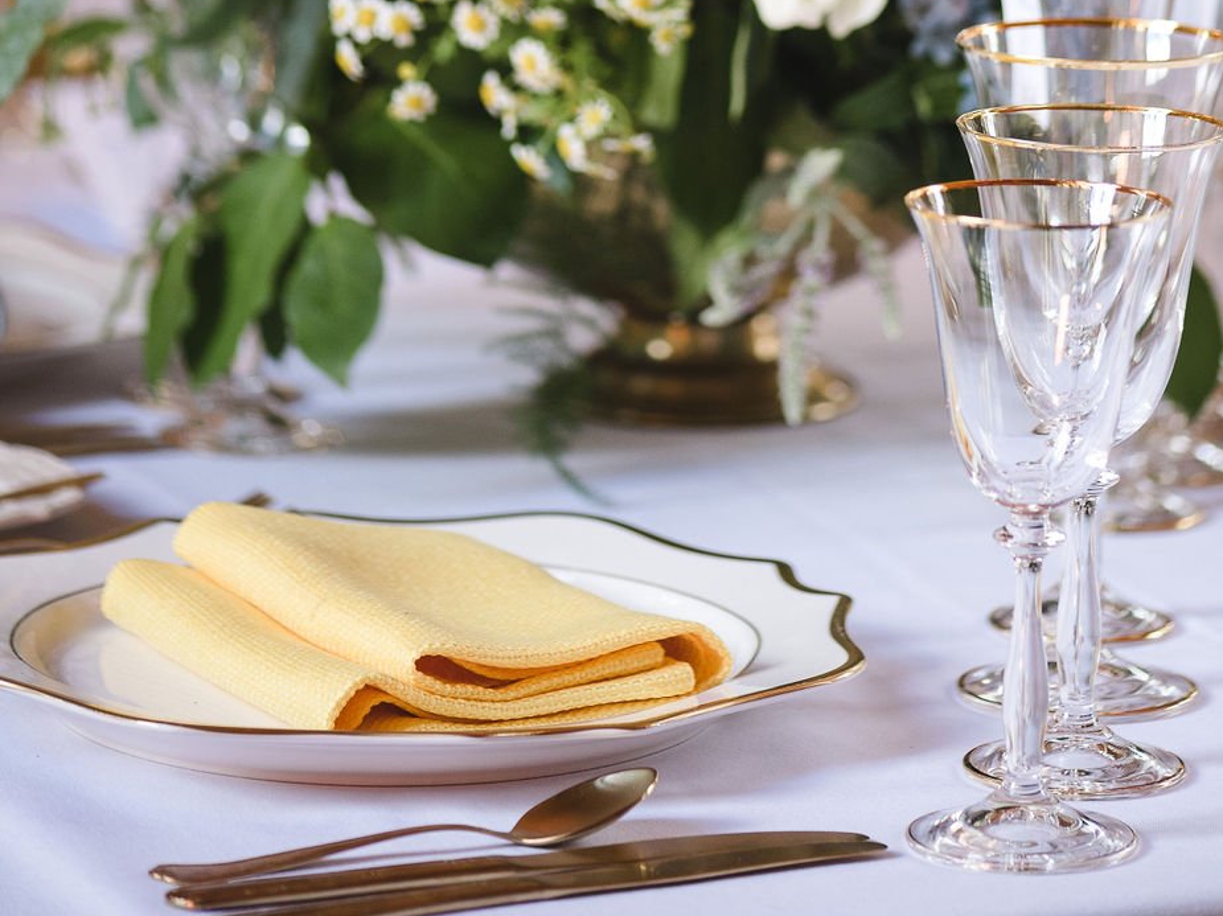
### Is the point at <382, 27> located more distant from the camera compared to the glass stem at <1026, 661>?
yes

### How far into the scene is the yellow folded napkin at <395, 627>, counting from the camera in centimeters?
111.7 cm

### Camera-wise, the gold rimmed glass rim at <1083, 60> or the point at <578, 427>, which is closer?
the gold rimmed glass rim at <1083, 60>

### distance camera the crystal wine glass at <1037, 442>
Use centimeters.
107.1 cm

### Where along the depth axis is the gold knife at <481, 866>, counting from the camera in centimeters?
103.4 cm

### Say which is more distant from the camera: the point at <295, 257> or the point at <1027, 358>.
the point at <295, 257>

### Depth of the gold spoon from the viewer in centimeters?
106.0 cm

### Between the gold rimmed glass rim at <1083, 60> and the gold knife at <481, 866>, how far is it in centimeters?
30.8 cm

